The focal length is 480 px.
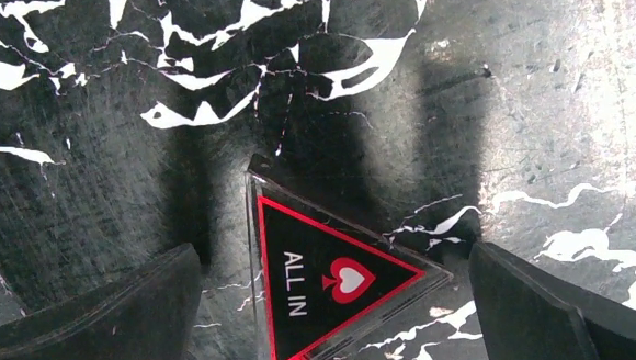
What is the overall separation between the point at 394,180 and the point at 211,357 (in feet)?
0.298

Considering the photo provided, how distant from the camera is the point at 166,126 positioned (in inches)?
5.60

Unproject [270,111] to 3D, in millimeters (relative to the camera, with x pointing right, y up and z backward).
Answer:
(-14, 20, -139)

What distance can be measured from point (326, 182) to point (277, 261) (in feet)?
0.091

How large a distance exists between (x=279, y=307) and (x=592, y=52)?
11.7 centimetres

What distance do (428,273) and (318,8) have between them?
8.5cm

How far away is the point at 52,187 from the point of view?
15.0 cm

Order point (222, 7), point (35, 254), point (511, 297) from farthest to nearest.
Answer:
1. point (35, 254)
2. point (222, 7)
3. point (511, 297)

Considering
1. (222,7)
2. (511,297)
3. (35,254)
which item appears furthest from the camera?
(35,254)

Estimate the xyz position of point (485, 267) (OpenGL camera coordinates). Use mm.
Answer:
(47, -24, -130)

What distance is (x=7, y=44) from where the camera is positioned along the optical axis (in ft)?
0.449

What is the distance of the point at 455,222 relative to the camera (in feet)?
0.486

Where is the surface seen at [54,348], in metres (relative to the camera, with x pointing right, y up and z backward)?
(-0.040, -0.026, -0.073)

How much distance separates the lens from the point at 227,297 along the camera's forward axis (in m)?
0.161

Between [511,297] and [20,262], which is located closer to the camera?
[511,297]

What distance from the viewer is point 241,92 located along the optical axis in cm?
13.8

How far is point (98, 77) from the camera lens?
139 millimetres

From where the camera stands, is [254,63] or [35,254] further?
[35,254]

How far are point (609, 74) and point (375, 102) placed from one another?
67mm

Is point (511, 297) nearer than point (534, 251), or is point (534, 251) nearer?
point (511, 297)

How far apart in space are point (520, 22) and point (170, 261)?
0.374ft

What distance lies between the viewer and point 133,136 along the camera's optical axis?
0.472ft

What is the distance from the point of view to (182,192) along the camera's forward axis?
14.9 cm
